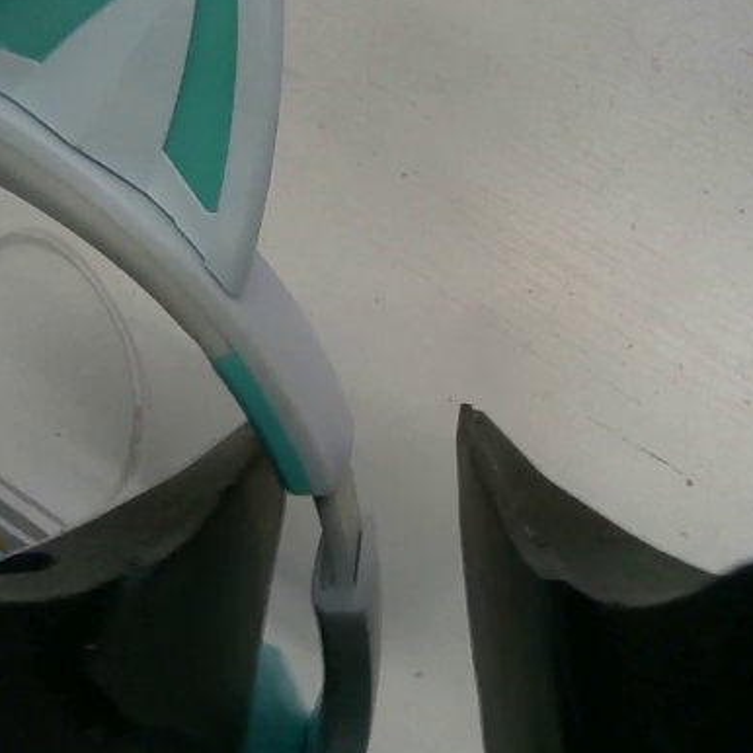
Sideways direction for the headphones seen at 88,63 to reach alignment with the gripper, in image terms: right.
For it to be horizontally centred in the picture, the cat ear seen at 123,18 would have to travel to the right.
